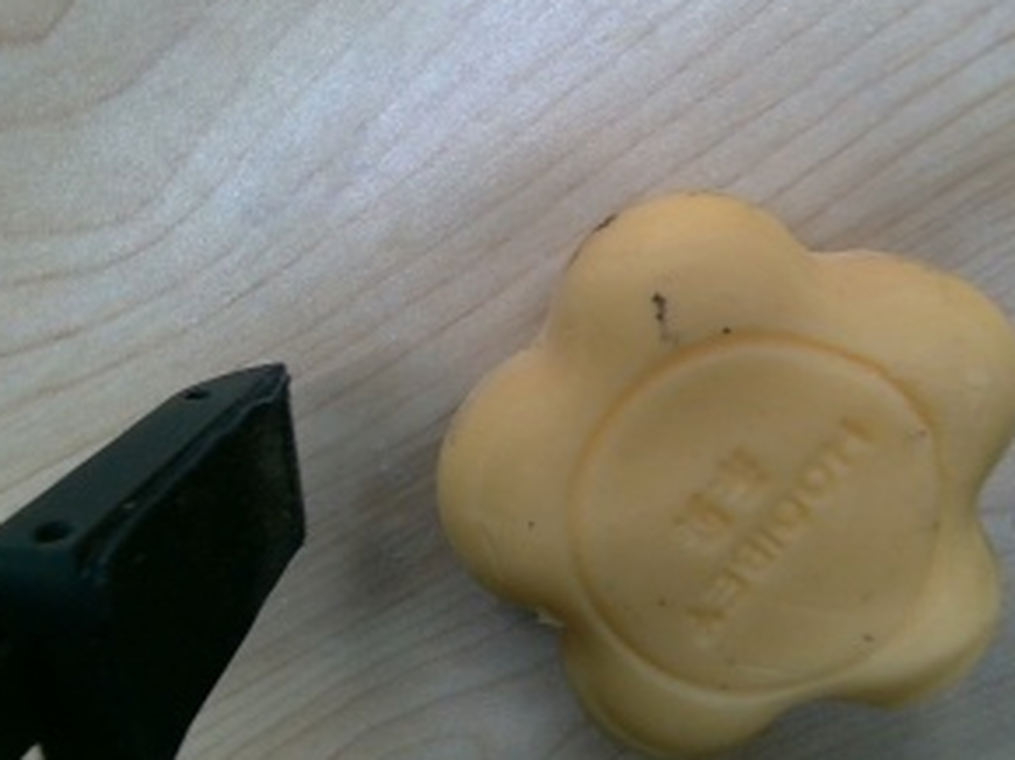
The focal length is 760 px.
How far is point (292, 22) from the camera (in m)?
0.10
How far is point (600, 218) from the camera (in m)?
0.10
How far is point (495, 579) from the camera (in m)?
0.08
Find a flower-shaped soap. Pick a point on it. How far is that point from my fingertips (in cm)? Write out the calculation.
Where the fingertips would meet: pixel (649, 395), depth ~ 11.2 cm
Flower-shaped soap: pixel (719, 460), depth ~ 7.5 cm
Forward = object depth - fingertip depth = 7.5 - 11.2 = -3.7 cm
Right of the fingertips ~ 0.4 cm
Down from the fingertips ~ 0.6 cm
Distance = sqrt(forward**2 + right**2 + down**2) = sqrt((-3.7)**2 + 0.4**2 + 0.6**2) = 3.8 cm
